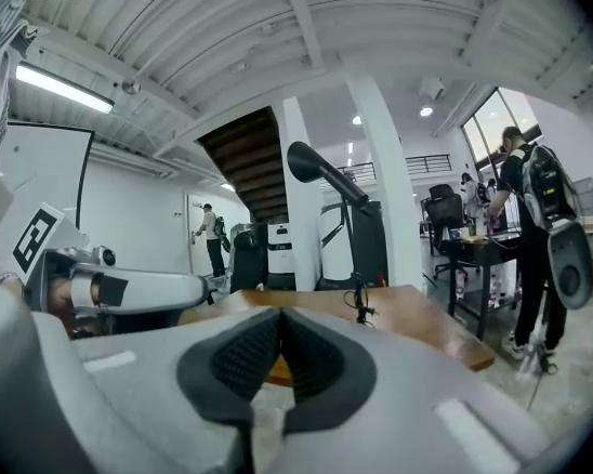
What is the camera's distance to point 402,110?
12.758 ft

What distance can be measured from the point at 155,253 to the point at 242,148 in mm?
2639

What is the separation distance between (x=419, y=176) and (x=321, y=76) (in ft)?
22.431

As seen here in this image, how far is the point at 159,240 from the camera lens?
266.4 centimetres

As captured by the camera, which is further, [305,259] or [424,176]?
[424,176]

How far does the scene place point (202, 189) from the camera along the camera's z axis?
12.148 ft

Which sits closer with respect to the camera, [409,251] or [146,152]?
[409,251]

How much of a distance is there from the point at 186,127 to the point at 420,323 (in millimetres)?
2945

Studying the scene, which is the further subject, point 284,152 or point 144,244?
point 144,244

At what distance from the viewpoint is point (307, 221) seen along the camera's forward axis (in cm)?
208.9

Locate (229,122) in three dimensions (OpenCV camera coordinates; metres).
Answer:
(-0.994, -1.745, 2.036)

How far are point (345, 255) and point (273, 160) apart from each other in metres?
1.951

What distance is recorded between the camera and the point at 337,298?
80.9 cm

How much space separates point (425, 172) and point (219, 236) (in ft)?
26.746

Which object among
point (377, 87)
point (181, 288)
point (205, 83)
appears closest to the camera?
point (181, 288)

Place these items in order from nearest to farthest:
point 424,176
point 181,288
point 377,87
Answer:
point 181,288
point 377,87
point 424,176

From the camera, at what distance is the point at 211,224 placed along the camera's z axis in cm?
315.2

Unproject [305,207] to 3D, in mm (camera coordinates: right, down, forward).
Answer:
(116, -368, 2001)

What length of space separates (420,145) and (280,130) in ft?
25.468

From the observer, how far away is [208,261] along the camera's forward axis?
3.720 meters

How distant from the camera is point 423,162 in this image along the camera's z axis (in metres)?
6.009

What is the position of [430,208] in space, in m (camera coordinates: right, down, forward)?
(1.849, -0.366, 1.920)

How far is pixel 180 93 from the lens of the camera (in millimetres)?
1291
